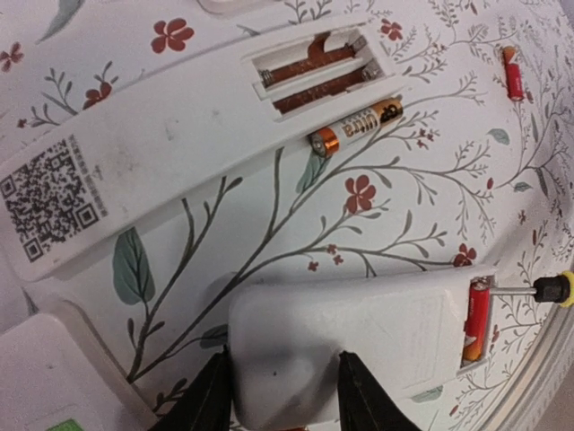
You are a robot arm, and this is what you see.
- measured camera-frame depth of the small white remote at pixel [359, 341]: 0.10 m.
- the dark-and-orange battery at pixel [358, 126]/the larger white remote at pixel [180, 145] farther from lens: The dark-and-orange battery.
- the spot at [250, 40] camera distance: 0.09 m.
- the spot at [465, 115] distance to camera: 0.14 m.
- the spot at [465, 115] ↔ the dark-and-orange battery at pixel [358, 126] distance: 0.08 m.
